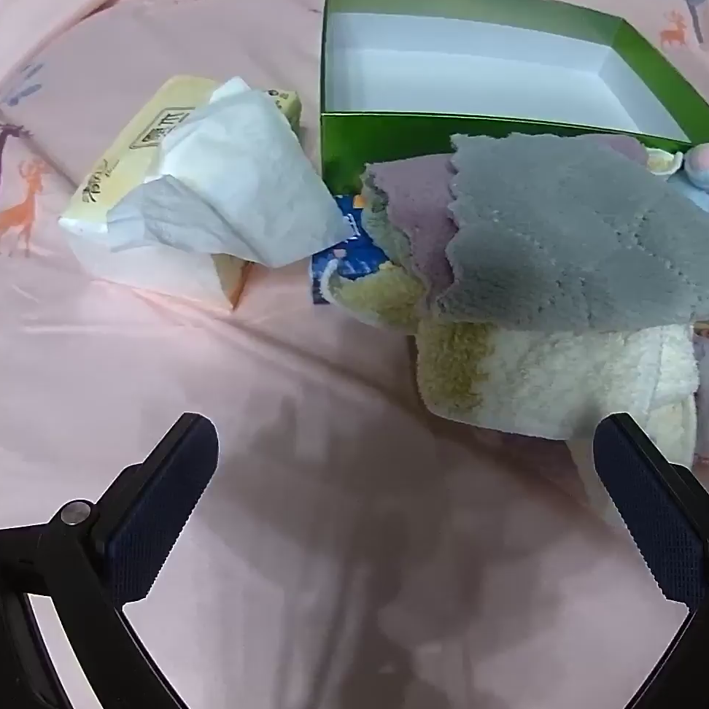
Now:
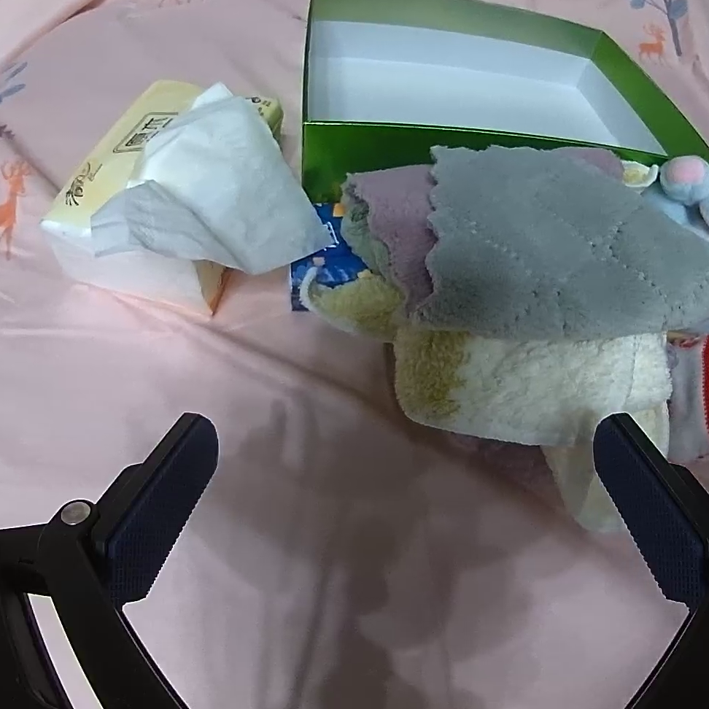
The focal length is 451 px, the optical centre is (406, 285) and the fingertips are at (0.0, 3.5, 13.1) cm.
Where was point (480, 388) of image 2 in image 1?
[504, 381]
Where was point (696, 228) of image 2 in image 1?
out of view
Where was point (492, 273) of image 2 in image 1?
[516, 262]
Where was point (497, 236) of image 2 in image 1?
[520, 225]
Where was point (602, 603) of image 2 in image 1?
[627, 601]
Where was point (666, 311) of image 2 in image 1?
[694, 300]
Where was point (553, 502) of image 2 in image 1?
[579, 498]
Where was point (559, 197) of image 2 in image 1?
[583, 184]
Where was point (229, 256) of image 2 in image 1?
[248, 249]
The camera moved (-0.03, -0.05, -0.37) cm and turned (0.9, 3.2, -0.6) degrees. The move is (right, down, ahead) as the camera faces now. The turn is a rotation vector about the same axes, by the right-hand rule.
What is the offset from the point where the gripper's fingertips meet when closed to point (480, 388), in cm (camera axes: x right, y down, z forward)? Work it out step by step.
Match in image 1: (504, 381)
Lens distortion: small
Without the rotation = (504, 381) rotated by (-0.9, -3.2, 0.6) degrees = (477, 388)
Disparity in x = 477 - 480 = -3 px, too small to triangulate
Estimated depth ≈ 13.3 cm
Right of the camera = (x - centre x) · depth / focal length = (480 - 406) · 13.3 / 451 = 2.2 cm
Down from the camera = (y - centre y) · depth / focal length = (388 - 285) · 13.3 / 451 = 3.0 cm
Offset = (right, down, depth) - fingertips = (2.2, 3.0, 13.3) - (0.0, 3.5, 13.1) = (2.2, -0.5, 0.2) cm
Between the fingers? maybe
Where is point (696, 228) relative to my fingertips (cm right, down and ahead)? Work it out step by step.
Match in image 1: out of view, so can't triangulate
Estimated depth ≈ 20.6 cm
Right of the camera ≈ 15.7 cm
Down from the camera ≈ -3.1 cm
Offset = (right, down, depth) - fingertips = (15.7, -3.1, 20.6) - (0.0, 3.5, 13.1) = (15.7, -6.6, 7.5) cm
Between the fingers? no
